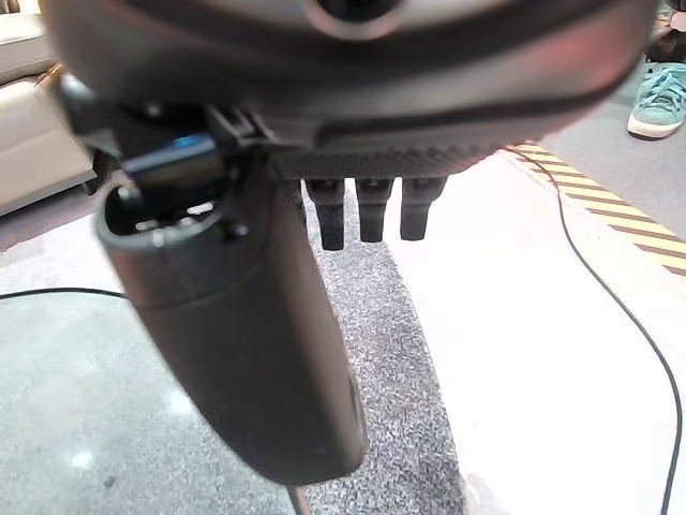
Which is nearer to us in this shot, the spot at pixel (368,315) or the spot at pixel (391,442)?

The spot at pixel (391,442)

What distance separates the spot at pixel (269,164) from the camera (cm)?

6.2 cm

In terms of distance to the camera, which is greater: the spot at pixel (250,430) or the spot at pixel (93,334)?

The spot at pixel (93,334)

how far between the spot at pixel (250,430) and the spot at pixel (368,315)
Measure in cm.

43.3 cm

